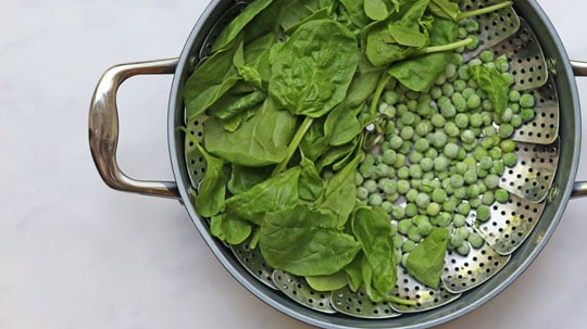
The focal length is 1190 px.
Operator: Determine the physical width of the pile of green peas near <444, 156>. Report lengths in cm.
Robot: About 10.1 cm.
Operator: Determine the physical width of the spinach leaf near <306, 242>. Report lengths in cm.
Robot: About 4.4 cm.
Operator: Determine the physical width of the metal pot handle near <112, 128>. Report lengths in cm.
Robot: About 6.2 cm.
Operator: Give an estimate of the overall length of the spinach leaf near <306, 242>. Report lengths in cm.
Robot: About 6.3 cm.
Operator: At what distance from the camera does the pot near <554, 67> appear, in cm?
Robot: About 77.6 cm.
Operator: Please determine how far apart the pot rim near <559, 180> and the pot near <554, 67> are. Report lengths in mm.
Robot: About 74 mm.
